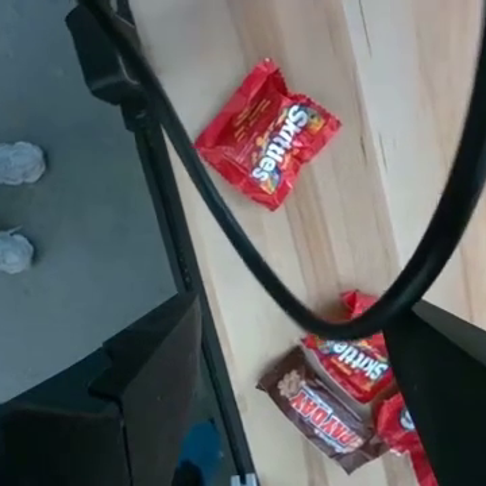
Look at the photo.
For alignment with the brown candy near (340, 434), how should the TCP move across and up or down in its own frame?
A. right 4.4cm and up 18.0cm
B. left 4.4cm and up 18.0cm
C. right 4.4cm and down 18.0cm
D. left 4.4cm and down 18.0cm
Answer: C.
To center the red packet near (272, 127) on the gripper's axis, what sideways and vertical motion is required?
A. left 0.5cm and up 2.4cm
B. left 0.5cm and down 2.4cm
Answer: A.
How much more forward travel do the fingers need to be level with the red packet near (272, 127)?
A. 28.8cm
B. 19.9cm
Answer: B.
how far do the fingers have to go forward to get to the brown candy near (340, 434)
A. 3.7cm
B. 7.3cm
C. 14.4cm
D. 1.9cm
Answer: C.
